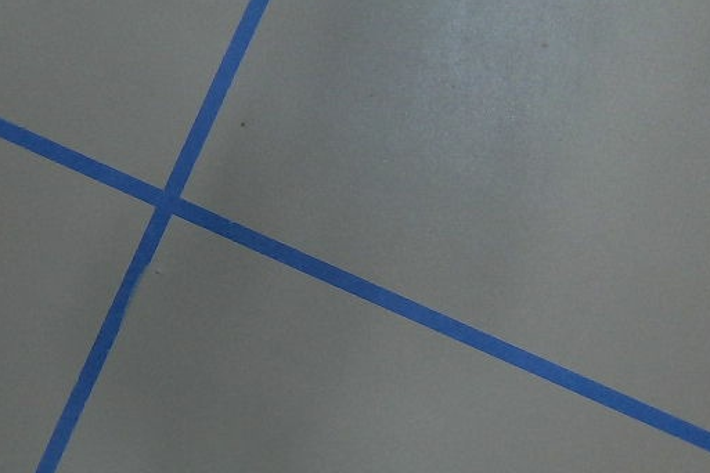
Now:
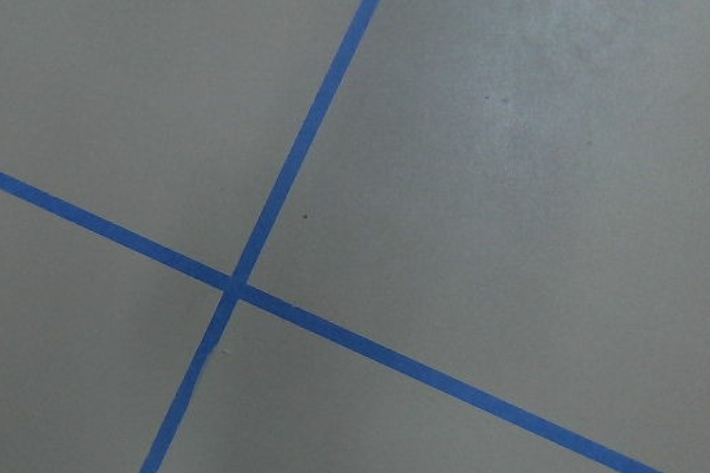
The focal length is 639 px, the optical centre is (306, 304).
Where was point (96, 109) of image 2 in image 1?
[8, 5]
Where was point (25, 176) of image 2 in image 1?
out of view
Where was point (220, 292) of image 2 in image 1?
[152, 207]
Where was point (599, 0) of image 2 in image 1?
out of view
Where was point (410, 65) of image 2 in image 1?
out of view
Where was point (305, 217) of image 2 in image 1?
[242, 125]
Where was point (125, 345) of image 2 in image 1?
[47, 265]
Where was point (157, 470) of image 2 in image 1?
[85, 401]
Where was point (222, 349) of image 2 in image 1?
[154, 269]
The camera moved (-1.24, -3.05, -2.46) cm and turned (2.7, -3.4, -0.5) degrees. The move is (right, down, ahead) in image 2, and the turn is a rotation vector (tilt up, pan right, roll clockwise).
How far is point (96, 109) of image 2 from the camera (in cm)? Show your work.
In image 1: (8, 5)
Lens distortion: small
Corrected for the turn = (8, 5) rotated by (-2.7, 3.4, 0.5) degrees = (61, 46)
Shift in y = 46 - 109 = -63 px
Pixels from centre = 46 - 304 = -258 px
Depth = (focal length × move down - pixels from centre × move ahead) / shift = (639 × (-3.05) - (-258) × (-2.46)) / (-63) = (-1948.95 - 634.68) / (-63) = -2583.63 / (-63) = 41.0 cm
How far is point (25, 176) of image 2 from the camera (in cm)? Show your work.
In image 1: out of view, so can't triangulate
Estimated depth ≈ 40.2 cm
